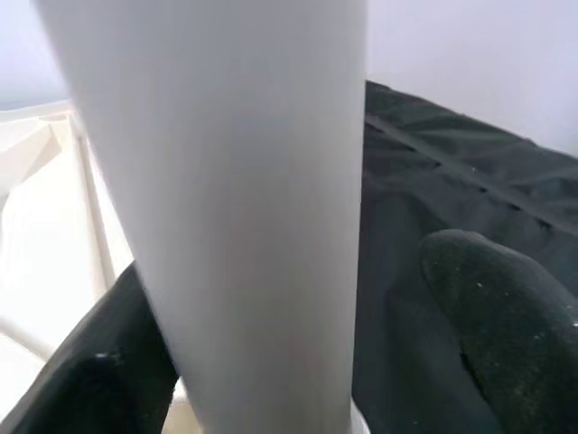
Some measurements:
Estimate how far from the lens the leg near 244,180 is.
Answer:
The camera is 2.1 inches from the leg near 244,180.
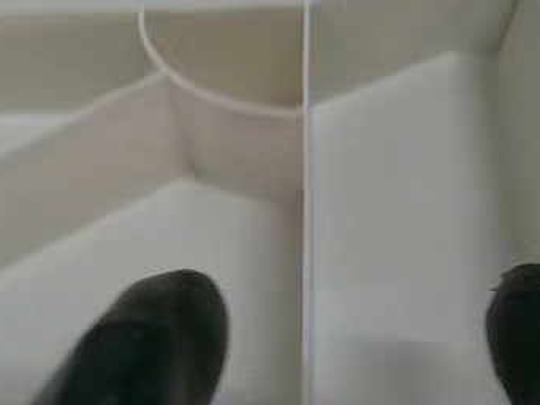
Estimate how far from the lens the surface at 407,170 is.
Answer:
The camera is 6.7 inches from the surface at 407,170.
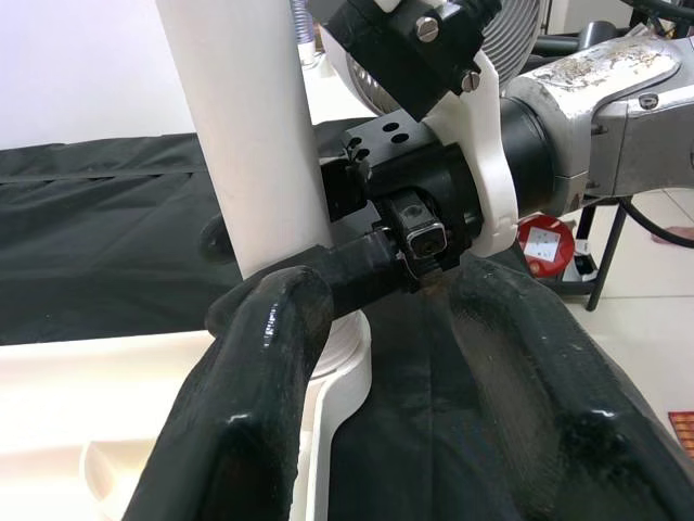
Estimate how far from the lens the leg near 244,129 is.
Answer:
The camera is 5.4 inches from the leg near 244,129.
